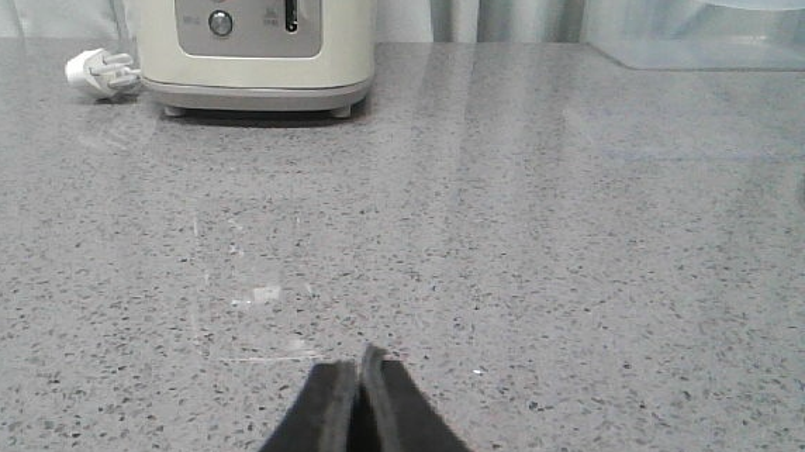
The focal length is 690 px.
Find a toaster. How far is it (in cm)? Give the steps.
Position in the image: (252, 24)
Edge pixels: (138, 28), (373, 28)
Span in pixels = 373 − 138 = 235 px
Real span ≈ 13.8 cm
Depth = focal length × real span / span in pixels = 690 × 13.8 / 235 = 40.5 cm
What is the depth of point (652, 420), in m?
0.206
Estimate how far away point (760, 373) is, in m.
0.226
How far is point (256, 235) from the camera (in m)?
0.305
